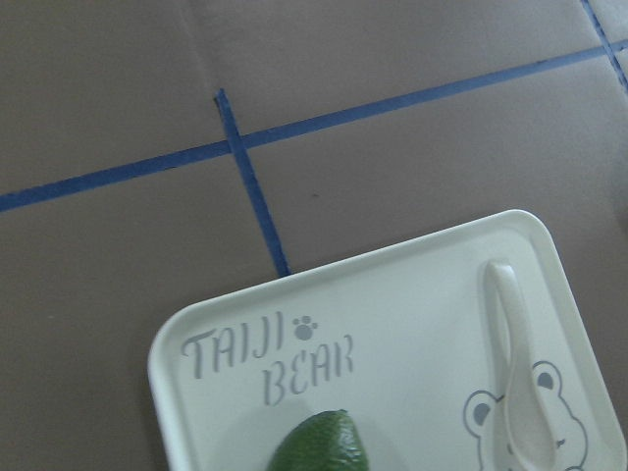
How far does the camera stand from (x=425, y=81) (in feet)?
1.24

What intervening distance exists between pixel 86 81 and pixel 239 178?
0.371 feet

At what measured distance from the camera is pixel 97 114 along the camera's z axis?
0.29m

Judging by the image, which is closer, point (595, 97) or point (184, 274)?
point (184, 274)

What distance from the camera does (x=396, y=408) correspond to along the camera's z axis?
305mm

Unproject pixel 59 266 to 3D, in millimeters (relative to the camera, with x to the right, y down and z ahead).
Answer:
(-148, 16, 264)

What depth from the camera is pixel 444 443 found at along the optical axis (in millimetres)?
311

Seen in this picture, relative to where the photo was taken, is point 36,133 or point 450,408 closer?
point 36,133

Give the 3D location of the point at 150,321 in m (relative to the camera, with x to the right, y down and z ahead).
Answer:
(-0.098, 0.050, 0.273)

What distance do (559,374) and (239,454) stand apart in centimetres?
25.0

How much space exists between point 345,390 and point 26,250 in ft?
0.69

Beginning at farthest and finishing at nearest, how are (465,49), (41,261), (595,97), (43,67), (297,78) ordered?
(595,97), (465,49), (297,78), (43,67), (41,261)

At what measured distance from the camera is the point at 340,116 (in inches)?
13.55

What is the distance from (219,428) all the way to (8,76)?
0.25 meters

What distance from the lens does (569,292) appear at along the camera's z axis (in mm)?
363

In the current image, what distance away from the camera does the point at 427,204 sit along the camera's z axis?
0.35 metres

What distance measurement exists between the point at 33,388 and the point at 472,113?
369 millimetres

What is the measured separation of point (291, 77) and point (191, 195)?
119 mm

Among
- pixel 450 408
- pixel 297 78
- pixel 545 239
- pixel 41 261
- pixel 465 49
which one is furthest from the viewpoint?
pixel 465 49

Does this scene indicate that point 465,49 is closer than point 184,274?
No

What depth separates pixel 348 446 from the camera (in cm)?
26.1

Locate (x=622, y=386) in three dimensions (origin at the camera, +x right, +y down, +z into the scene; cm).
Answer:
(25.4, 12.2, 37.4)

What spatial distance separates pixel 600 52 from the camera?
0.45 m
